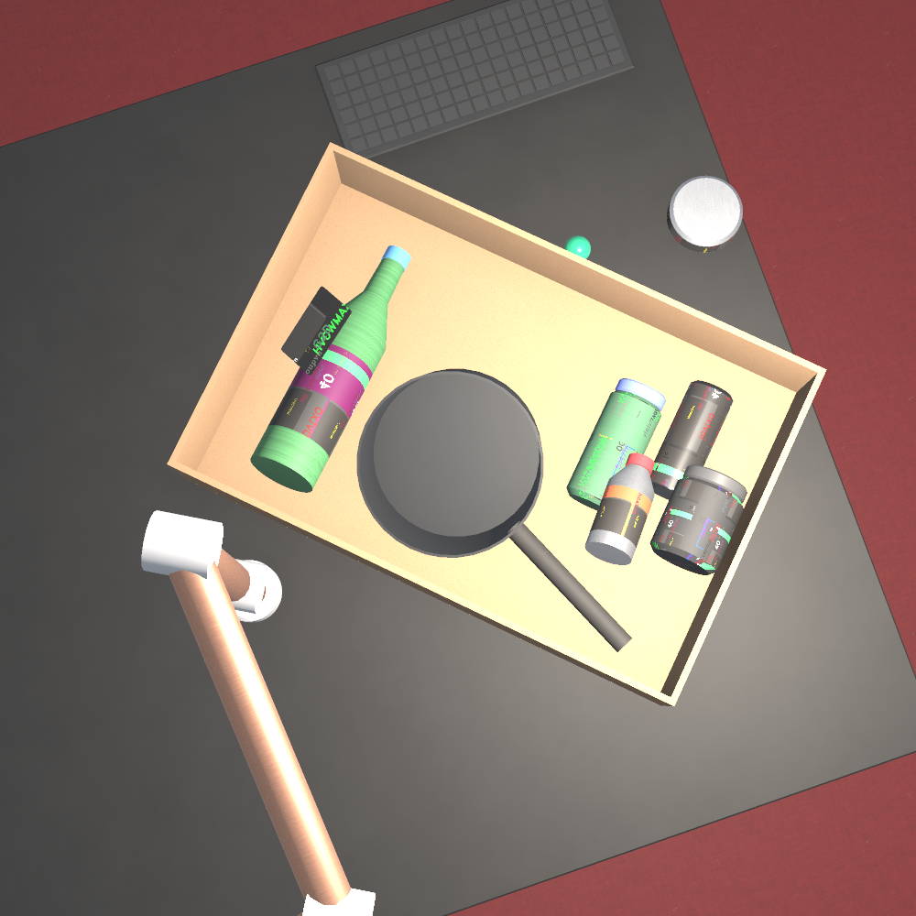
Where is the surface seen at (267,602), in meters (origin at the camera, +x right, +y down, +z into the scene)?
(-0.212, 0.161, 1.805)

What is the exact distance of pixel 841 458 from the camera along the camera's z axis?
2670 mm

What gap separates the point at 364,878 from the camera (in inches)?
70.65

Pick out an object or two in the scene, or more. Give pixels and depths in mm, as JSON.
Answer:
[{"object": "pot", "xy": [463, 476], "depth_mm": 1830}, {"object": "can", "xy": [704, 213], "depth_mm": 1866}]

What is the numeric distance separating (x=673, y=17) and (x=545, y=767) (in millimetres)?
1497

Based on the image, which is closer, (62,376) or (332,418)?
(332,418)

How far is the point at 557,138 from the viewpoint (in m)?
1.917

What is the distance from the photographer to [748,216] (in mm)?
2731

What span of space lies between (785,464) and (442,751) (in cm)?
51.0

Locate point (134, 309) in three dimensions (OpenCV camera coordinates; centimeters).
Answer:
(-37.9, -17.4, 189.1)

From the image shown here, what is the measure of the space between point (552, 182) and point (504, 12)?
0.213m

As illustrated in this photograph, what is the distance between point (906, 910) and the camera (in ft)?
8.412

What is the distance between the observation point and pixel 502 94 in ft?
6.269

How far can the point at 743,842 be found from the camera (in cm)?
258.1

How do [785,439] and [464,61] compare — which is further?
[464,61]

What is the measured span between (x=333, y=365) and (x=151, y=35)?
125.3 centimetres

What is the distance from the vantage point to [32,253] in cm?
190.1

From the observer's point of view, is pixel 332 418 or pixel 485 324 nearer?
pixel 332 418
